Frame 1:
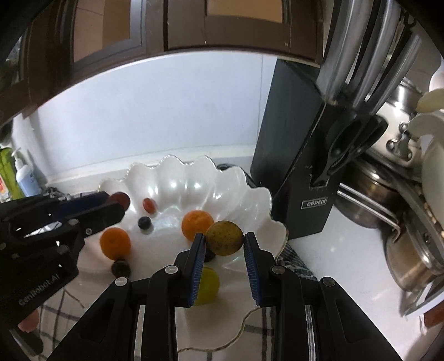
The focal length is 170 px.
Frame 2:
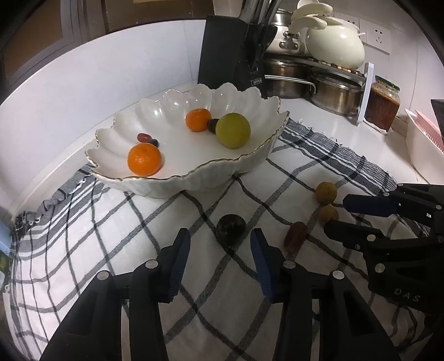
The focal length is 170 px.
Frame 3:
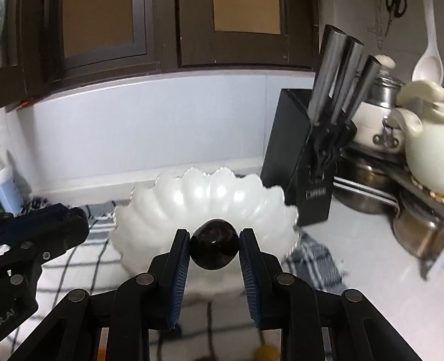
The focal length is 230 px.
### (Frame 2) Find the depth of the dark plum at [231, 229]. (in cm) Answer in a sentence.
The dark plum at [231, 229] lies at roughly 14.2cm from the camera.

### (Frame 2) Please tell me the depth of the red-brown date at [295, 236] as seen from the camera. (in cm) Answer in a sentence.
The camera sees the red-brown date at [295, 236] at a depth of 13.6cm.

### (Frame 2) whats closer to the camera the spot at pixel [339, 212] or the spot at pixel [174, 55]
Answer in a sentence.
In the comparison between the spot at pixel [339, 212] and the spot at pixel [174, 55], the closer to the camera is the spot at pixel [339, 212].

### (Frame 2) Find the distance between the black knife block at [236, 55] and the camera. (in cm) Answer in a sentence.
The distance between the lens and the black knife block at [236, 55] is 24.2cm.

